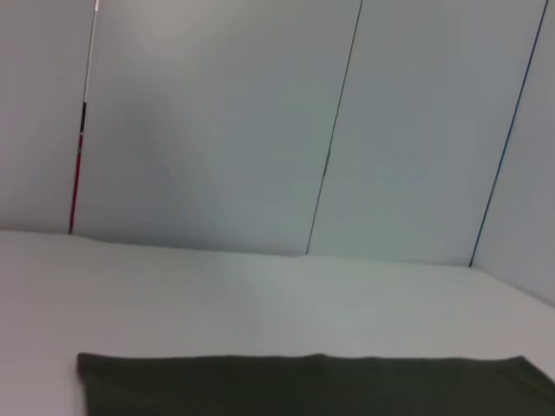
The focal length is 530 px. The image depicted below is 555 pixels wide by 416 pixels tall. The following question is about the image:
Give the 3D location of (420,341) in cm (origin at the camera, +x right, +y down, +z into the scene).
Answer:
(17.9, 15.8, 64.2)

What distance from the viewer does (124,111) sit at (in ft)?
2.405

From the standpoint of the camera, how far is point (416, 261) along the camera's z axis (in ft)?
3.205

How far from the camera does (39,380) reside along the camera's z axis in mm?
430

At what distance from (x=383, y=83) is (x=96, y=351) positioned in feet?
1.942

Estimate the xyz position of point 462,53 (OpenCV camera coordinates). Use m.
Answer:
(0.312, -0.259, 0.871)

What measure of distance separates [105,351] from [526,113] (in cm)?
81.5

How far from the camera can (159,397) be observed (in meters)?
0.434

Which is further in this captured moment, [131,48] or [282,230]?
[282,230]

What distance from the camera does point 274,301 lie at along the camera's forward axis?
677mm

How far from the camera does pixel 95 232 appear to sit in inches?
30.55

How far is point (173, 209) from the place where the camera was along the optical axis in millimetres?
799

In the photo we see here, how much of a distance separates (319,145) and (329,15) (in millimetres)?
193

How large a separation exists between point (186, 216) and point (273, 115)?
203 millimetres

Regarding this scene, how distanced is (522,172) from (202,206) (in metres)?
0.574

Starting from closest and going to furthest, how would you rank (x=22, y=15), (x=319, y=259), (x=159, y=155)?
(x=22, y=15) < (x=159, y=155) < (x=319, y=259)

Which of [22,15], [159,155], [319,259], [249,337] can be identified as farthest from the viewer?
[319,259]

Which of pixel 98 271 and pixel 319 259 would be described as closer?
pixel 98 271

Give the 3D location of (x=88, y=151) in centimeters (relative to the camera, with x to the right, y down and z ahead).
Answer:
(-25.3, -8.3, 73.7)

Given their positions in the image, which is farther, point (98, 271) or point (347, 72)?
point (347, 72)

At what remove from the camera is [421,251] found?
0.974 m

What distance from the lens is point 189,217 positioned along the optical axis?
2.659 feet

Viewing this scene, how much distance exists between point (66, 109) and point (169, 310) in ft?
1.037
